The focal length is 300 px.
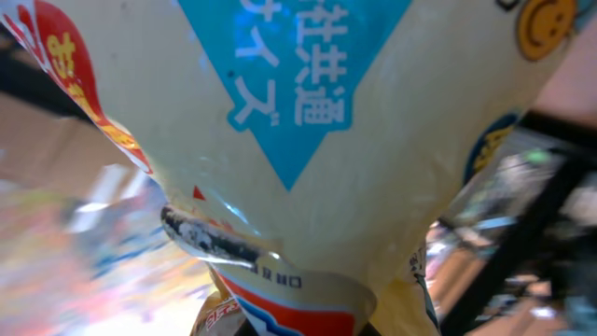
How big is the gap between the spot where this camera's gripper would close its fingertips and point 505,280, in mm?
265

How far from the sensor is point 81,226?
850 mm

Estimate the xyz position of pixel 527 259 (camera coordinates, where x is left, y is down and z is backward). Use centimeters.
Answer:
(-20.8, 8.4, -26.9)

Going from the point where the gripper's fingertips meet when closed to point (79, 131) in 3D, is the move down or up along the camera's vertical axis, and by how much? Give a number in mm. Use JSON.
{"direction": "up", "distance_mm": 122}

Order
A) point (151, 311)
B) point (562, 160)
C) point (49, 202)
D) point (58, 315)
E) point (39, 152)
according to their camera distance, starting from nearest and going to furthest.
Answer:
point (562, 160), point (39, 152), point (49, 202), point (58, 315), point (151, 311)

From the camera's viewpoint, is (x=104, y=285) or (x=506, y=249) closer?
(x=506, y=249)

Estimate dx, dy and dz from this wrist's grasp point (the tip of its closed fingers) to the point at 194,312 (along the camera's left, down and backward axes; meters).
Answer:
(0.430, 0.583, -1.183)

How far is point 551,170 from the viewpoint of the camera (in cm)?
27.8

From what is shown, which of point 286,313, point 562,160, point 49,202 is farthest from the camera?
point 49,202

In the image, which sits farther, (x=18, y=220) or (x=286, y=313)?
(x=18, y=220)

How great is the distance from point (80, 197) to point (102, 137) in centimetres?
18.3

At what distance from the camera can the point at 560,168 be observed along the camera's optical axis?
0.271m

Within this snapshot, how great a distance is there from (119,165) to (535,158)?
0.900m

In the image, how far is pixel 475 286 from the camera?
10.75 inches

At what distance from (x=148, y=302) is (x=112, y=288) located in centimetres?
16.5

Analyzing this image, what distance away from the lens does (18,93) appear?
307 mm

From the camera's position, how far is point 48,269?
853 mm

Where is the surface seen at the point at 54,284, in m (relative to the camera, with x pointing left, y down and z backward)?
(0.713, 0.347, -0.885)

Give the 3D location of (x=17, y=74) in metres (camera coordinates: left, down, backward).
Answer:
(0.285, -0.094, -0.307)

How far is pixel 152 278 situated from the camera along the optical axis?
107.4 cm

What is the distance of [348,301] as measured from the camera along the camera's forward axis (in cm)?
6.5

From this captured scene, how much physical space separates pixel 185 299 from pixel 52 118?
83.7 centimetres

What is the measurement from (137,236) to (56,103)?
29.47 inches

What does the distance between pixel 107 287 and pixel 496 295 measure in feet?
3.663

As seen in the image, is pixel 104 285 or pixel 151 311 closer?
pixel 104 285

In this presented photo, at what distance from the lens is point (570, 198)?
26.9 cm

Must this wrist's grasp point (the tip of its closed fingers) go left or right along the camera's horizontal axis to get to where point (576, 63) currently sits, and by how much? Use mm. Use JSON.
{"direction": "right", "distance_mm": 183}
